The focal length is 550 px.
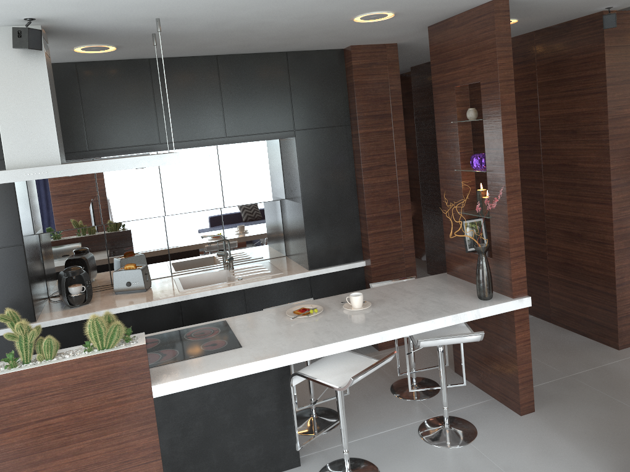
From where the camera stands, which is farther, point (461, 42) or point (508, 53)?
point (461, 42)

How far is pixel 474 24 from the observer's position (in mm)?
3250

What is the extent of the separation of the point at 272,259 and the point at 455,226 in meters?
1.89

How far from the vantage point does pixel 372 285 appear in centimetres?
408

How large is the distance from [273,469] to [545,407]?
69.5 inches

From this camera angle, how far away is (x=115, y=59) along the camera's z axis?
12.5 ft

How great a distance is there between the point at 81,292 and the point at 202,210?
1.13m

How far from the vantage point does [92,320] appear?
8.57ft

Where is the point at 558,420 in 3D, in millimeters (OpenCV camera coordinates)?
(1483, 1121, 3444)

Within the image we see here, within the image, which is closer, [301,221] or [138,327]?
[138,327]

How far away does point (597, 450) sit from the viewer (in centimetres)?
312

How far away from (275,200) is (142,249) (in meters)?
1.22

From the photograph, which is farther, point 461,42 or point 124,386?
point 461,42

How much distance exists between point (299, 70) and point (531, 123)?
2086 millimetres

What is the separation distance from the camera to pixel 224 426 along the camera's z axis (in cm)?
307

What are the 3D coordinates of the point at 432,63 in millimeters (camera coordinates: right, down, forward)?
(827, -1214, 3758)

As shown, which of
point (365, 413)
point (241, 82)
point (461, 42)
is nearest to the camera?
point (461, 42)

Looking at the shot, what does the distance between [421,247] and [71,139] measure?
4956 mm

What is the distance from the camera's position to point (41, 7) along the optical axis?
231 centimetres

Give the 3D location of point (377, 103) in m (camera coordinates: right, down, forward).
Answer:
(0.51, -1.08, 4.39)

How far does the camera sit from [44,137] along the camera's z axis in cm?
269

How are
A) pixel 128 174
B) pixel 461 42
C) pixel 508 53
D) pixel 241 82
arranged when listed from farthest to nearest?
pixel 128 174, pixel 241 82, pixel 461 42, pixel 508 53

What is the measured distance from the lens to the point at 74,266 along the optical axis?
4147mm
